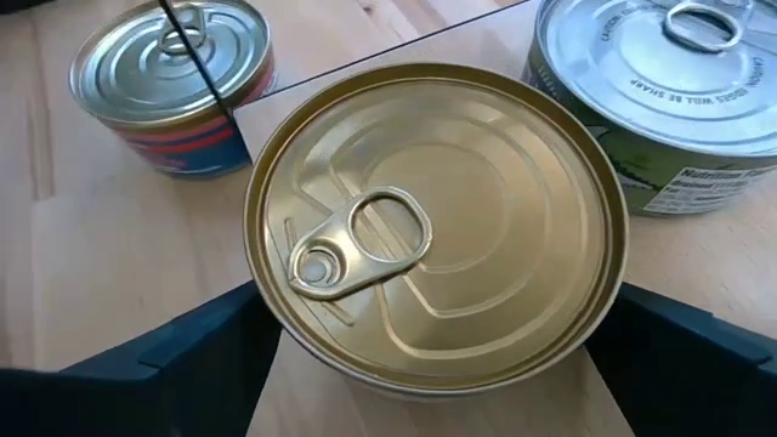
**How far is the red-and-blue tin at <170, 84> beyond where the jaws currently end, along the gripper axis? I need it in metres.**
0.072 m

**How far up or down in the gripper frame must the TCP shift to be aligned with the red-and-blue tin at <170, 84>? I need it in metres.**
up by 0.051 m

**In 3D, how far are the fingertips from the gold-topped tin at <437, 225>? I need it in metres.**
0.028 m

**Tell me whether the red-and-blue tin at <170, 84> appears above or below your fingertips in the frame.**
above

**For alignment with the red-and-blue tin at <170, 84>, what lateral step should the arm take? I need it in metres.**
left by 0.102 m

